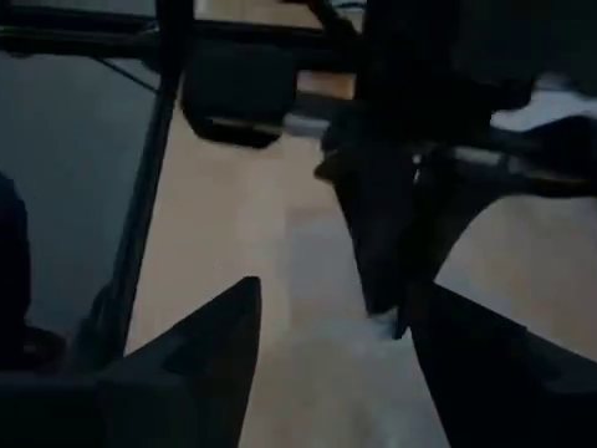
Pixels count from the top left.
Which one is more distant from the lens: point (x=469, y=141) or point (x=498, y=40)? point (x=469, y=141)
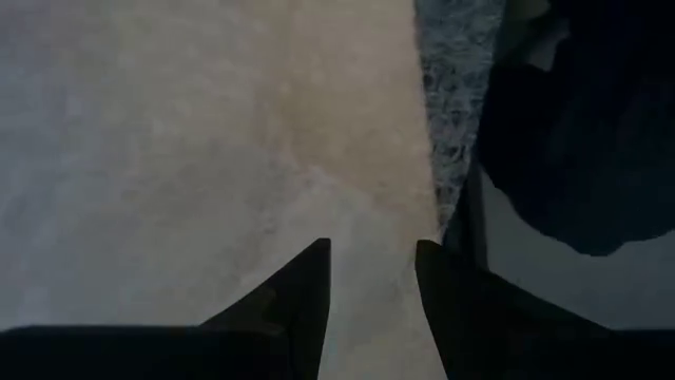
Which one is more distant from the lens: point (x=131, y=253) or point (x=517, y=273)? point (x=517, y=273)
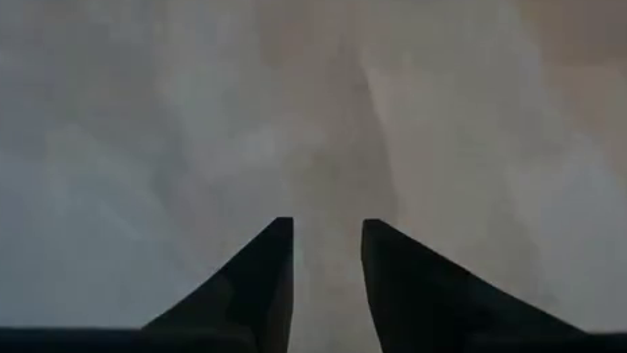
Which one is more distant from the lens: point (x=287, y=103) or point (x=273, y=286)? point (x=287, y=103)
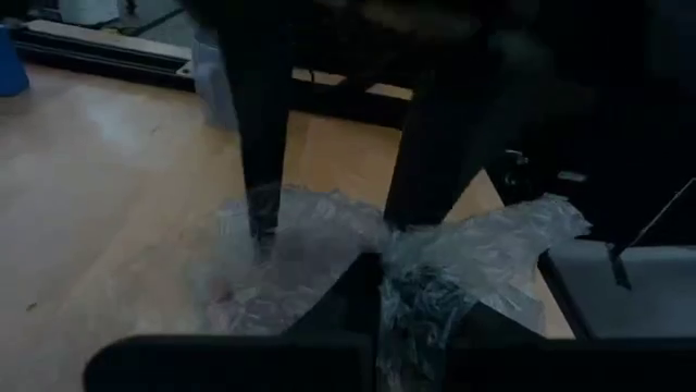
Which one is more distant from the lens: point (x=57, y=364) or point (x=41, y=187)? point (x=41, y=187)
